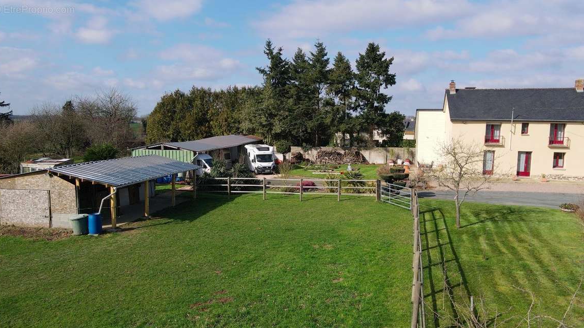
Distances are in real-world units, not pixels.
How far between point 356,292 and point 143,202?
49.1 feet

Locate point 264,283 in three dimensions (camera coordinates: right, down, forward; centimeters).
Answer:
(-70, 302, 949)

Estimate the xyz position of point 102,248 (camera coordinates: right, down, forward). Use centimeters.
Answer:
(-631, 282, 1248)

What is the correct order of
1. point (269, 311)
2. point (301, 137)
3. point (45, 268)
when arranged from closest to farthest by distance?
point (269, 311)
point (45, 268)
point (301, 137)

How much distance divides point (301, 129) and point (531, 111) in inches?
919

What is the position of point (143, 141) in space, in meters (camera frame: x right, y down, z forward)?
(-20.65, -3.07, 52.14)

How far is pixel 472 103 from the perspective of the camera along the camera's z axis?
3269cm

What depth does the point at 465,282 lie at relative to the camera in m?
9.61

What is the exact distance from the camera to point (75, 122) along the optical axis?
39710 mm

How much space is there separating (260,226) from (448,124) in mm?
25292

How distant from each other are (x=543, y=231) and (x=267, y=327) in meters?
12.3

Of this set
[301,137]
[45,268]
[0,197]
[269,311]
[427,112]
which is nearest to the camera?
[269,311]

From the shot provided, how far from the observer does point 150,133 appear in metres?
51.5

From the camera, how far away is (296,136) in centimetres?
4544

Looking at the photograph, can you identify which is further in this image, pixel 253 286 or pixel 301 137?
pixel 301 137

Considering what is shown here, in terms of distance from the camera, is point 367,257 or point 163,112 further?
point 163,112

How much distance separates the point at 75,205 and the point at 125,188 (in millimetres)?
4118

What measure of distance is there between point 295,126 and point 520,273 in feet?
116

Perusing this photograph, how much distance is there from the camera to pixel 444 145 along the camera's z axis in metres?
33.0

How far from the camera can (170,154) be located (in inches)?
1059

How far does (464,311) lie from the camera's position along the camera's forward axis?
775 cm

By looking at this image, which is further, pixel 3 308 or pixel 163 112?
pixel 163 112

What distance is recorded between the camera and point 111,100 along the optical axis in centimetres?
4502
